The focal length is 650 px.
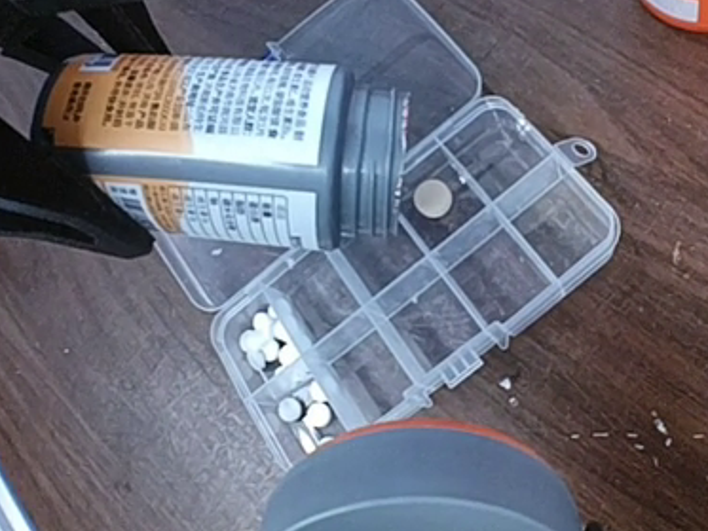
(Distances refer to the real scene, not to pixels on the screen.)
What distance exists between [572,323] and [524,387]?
2.4 centimetres

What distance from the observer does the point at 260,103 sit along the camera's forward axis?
15.5cm

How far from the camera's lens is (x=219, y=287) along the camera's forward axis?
0.241 meters

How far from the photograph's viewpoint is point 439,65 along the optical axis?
0.230 meters

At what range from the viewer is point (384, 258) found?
211 millimetres

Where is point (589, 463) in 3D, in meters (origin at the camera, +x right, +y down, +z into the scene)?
(0.068, 0.059, 0.174)

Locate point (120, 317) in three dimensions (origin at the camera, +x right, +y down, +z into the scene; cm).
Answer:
(-9.8, 2.3, 25.9)

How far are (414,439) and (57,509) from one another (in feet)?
0.754

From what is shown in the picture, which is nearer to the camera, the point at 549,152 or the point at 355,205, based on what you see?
the point at 355,205

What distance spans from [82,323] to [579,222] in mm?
209

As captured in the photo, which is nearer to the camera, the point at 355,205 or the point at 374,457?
the point at 374,457

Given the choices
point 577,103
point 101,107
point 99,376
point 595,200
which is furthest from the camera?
point 99,376

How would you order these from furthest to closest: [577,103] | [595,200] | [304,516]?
[577,103]
[595,200]
[304,516]

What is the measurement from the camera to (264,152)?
15.4 cm

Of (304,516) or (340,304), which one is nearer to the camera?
(304,516)

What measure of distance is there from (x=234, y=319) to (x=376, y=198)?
0.289ft

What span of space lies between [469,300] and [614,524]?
82 mm

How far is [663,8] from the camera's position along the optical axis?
190mm

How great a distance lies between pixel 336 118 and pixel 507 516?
10.7 cm

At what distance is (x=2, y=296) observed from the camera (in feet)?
0.976

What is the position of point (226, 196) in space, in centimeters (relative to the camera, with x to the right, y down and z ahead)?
(-3.2, -1.7, 16.0)

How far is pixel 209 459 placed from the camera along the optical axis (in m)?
0.225

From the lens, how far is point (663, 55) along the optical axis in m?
0.196
